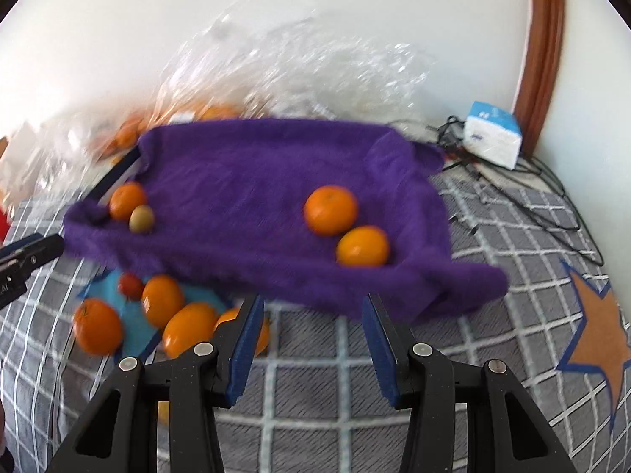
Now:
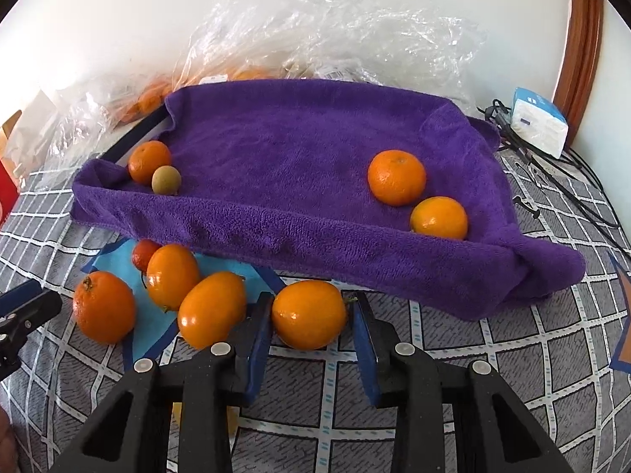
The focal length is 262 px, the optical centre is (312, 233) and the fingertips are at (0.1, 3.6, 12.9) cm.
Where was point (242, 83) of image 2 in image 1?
[205, 124]
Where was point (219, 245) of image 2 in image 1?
[185, 275]
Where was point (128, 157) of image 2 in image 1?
[109, 198]
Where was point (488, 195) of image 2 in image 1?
[413, 221]
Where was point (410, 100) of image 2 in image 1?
[355, 132]
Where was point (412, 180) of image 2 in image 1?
[341, 214]
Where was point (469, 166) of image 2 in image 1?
[400, 194]
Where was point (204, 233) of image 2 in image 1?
[173, 266]
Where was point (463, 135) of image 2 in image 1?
[398, 164]
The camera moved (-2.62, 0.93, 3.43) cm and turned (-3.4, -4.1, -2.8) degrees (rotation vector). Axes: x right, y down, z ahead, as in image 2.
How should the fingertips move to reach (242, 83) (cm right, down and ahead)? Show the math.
In image 1: (205, 124)
Lens distortion: too large to triangulate
Depth ~ 26.0 cm
Right of the camera ~ -8.2 cm
Down from the camera ~ -17.5 cm
From the fingertips = (right, down, depth) - fingertips = (-8.2, -17.5, 26.0) - (0.1, 3.6, 12.9) = (-8.3, -21.1, 13.1) cm
Between the fingers? no
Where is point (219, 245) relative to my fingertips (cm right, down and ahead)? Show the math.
In image 1: (185, 275)
Lens distortion: too large to triangulate
Depth ~ 14.0 cm
Right of the camera ~ -5.3 cm
Down from the camera ~ 0.7 cm
From the fingertips = (right, down, depth) - fingertips = (-5.3, 0.7, 14.0) - (0.1, 3.6, 12.9) = (-5.4, -2.9, 1.1) cm
Between the fingers? no
